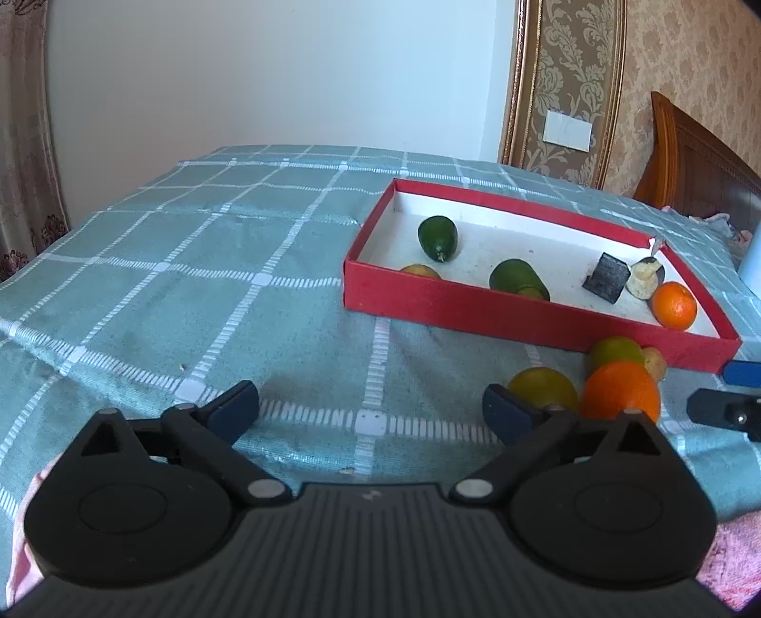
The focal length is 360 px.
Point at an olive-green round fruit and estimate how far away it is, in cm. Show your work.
Location: (437, 232)
Endpoints: (418, 238), (457, 238)
Apparent span = 457 - 418 = 39 px
Physical span ~ 3.0 cm
Distance from the camera = focal length * physical span / apparent span = 360 * 3.0 / 39 = 27.7 cm
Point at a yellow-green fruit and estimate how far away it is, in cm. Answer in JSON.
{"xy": [542, 387], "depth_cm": 13.5}
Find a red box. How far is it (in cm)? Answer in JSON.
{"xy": [564, 239], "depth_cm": 33.3}
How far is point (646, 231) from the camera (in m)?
0.43
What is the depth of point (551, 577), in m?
0.04
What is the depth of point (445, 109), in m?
0.81
